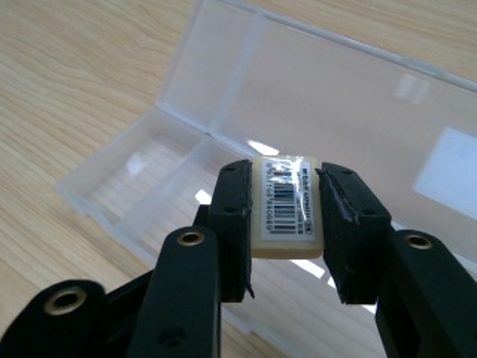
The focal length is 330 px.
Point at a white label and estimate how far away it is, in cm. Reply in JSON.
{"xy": [286, 172], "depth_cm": 10.8}
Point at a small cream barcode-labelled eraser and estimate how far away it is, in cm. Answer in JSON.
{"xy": [286, 220], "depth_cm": 9.5}
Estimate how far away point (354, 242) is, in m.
0.075
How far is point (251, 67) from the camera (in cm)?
18.2
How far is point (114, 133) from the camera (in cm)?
20.8
